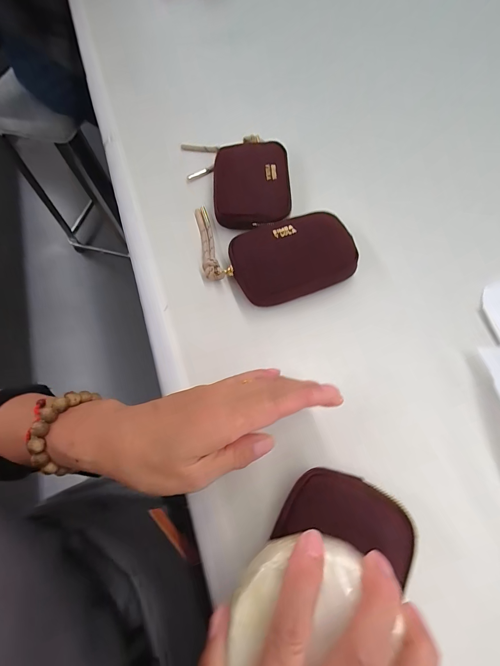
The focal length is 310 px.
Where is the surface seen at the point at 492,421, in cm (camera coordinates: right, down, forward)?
(18.8, 6.9, 24.2)

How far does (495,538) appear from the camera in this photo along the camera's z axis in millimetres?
219

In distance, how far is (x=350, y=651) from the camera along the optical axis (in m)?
0.140

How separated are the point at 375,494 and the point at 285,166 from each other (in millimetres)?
323

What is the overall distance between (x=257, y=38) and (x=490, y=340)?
0.677 m

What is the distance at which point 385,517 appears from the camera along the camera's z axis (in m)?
0.200

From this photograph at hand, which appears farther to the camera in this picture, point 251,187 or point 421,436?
point 251,187

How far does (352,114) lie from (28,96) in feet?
2.615

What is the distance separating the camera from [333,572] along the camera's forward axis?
16.6 cm

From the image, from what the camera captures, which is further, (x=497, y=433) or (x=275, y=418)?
(x=497, y=433)

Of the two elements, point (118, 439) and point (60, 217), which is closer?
point (118, 439)

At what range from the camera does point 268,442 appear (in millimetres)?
212

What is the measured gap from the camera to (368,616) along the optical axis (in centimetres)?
14.8

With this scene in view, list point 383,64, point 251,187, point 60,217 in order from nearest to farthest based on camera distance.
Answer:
point 251,187 → point 383,64 → point 60,217

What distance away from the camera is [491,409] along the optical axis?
0.244 m

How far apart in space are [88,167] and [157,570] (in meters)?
1.068

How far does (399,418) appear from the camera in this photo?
0.261 m

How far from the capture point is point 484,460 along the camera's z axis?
0.238 metres

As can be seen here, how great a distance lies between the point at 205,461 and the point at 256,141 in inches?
13.61

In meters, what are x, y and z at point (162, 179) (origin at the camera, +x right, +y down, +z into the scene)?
(-0.121, -0.212, 0.431)

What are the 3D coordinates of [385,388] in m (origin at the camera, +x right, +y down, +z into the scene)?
(0.116, 0.048, 0.267)

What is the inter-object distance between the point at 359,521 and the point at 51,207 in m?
1.340

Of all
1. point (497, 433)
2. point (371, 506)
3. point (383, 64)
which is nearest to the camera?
point (371, 506)
